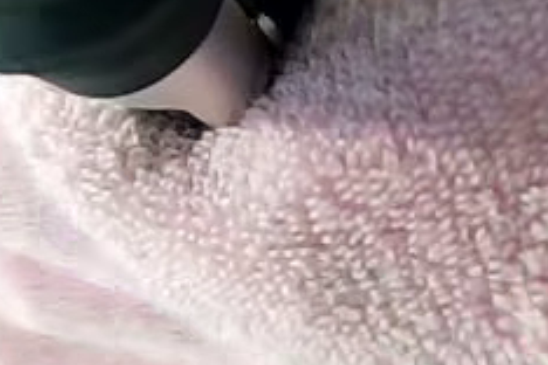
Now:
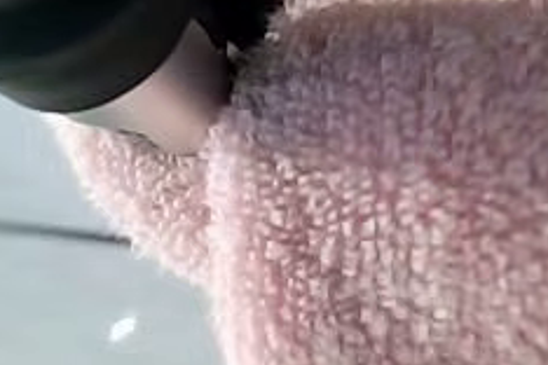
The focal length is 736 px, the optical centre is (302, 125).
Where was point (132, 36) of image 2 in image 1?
on the gripper
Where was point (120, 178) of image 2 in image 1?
moved
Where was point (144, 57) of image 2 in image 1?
on the gripper
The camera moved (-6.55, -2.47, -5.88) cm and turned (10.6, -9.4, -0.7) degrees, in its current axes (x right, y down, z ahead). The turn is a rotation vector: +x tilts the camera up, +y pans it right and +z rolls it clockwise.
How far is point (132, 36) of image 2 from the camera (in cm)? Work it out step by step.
In image 1: it moves with the camera, so can't triangulate
Depth: about 9.0 cm
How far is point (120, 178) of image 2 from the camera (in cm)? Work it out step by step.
In image 1: it moved, so can't triangulate
Depth: about 9.2 cm
